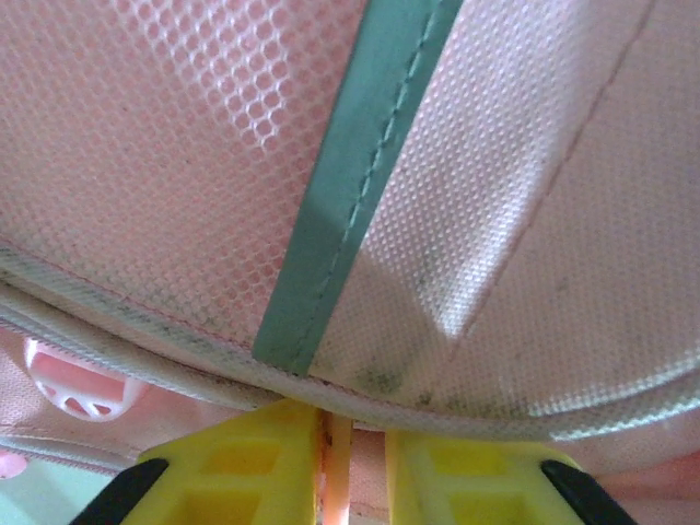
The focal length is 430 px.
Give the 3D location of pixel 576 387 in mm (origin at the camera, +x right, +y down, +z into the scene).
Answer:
(39, 22, 73)

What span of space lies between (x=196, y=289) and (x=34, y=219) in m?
0.029

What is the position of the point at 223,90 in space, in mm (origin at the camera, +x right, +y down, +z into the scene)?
(-18, -25, 62)

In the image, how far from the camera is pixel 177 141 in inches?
2.62

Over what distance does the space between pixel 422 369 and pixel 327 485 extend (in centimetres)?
3.1

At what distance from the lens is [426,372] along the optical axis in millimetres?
75

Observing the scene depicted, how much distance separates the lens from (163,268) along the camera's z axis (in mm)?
74

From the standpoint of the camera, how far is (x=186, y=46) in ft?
0.197

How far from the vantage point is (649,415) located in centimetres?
6.9

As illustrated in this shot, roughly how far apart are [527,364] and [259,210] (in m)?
0.053

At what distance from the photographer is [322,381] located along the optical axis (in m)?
0.075

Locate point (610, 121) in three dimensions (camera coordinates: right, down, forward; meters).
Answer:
(0.038, -0.020, 0.061)

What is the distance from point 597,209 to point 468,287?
23 millimetres

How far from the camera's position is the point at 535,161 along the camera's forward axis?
63mm

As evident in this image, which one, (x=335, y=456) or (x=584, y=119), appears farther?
(x=335, y=456)

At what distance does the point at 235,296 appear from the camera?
7.4cm

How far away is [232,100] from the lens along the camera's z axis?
0.205 feet

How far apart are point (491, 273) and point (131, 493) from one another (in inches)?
2.42
